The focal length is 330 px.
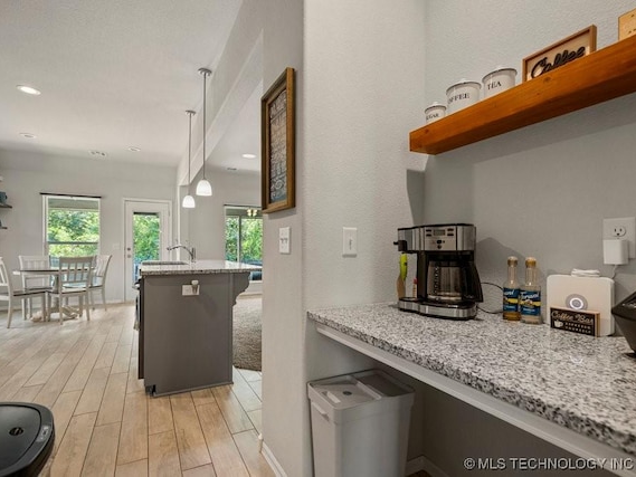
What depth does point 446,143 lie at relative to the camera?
4.70ft

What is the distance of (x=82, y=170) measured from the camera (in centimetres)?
592

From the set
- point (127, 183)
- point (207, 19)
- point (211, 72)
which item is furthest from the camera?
point (127, 183)

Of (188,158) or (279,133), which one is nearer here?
(279,133)

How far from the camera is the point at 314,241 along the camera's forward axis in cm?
139

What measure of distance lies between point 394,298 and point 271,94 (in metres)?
1.17

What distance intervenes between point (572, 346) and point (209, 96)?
343 cm

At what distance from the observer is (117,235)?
20.4ft

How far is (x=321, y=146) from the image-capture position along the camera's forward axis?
4.59 ft

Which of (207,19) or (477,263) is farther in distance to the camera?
(207,19)

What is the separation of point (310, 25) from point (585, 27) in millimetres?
954

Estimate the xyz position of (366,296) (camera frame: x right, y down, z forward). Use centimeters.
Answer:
(22, 26, 151)

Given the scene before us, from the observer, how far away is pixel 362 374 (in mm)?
1453

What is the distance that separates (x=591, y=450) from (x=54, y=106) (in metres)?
4.93

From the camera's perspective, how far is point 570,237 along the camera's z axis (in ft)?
3.70

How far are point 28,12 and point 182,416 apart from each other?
114 inches

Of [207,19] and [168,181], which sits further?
[168,181]

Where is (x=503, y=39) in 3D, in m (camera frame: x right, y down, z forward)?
(0.73, -0.78, 1.33)

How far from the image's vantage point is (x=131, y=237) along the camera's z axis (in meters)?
6.34

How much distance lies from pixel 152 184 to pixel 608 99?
22.5 feet

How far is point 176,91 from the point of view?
11.0 feet

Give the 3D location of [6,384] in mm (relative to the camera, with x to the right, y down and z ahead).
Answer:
(-2492, 1170, 2610)

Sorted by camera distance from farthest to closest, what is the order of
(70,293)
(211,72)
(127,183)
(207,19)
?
1. (127,183)
2. (70,293)
3. (211,72)
4. (207,19)
